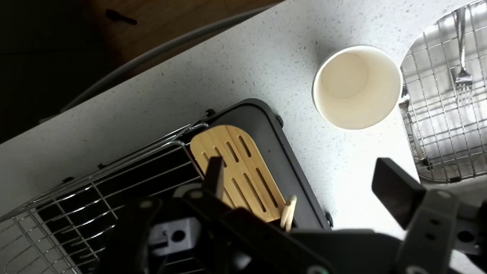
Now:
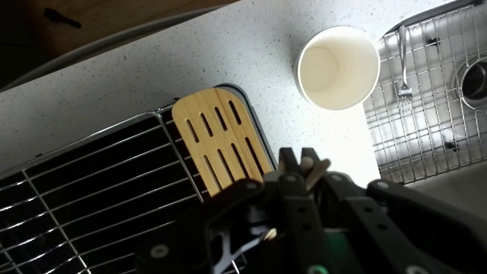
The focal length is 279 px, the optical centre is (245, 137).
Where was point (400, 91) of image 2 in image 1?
[457, 78]
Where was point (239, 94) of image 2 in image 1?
[260, 113]
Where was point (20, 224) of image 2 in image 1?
[91, 221]
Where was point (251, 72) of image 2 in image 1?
[278, 81]
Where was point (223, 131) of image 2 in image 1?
[235, 162]
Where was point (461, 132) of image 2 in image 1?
out of view
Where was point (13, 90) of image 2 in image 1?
[78, 106]
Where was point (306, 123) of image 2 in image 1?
[336, 129]
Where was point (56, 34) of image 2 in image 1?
[116, 32]
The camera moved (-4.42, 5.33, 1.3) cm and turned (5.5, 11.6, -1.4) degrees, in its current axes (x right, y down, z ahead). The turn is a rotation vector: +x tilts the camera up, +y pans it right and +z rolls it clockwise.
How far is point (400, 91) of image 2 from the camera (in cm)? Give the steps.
Match in image 1: (457, 78)
Lens distortion: small
With the camera's turn undone = (457, 78) rotated by (-5.5, -11.6, 1.4) degrees = (378, 115)
Disparity in y = 115 - 91 = 24 px
Pixels from centre = 115 - 137 = -22 px
Depth = (focal length * move down - pixels from centre * move ahead) / disparity = (279 * 5.33 - (-22) * 1.3) / 24 = (1487.07 - (-28.6)) / 24 = 1515.67 / 24 = 63.2 cm
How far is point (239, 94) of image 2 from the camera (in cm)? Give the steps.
Match in image 1: (260, 113)
Lens distortion: small
With the camera's turn undone = (260, 113) rotated by (-5.5, -11.6, 1.4) degrees = (203, 140)
Disparity in y = 140 - 94 = 46 px
Pixels from centre = 140 - 137 = 3 px
Depth = (focal length * move down - pixels from centre * move ahead) / disparity = (279 * 5.33 - 3 * 1.3) / 46 = (1487.07 - 3.9) / 46 = 1483.17 / 46 = 32.2 cm
